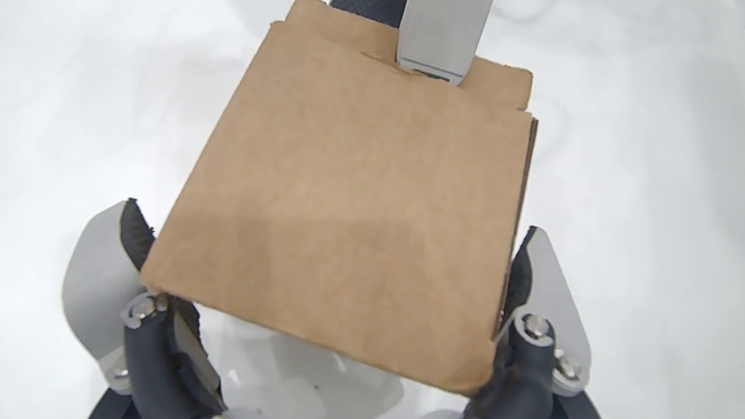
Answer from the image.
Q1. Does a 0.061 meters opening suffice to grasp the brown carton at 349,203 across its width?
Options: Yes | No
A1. No

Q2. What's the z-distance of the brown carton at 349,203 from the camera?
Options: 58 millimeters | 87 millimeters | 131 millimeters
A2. 87 millimeters

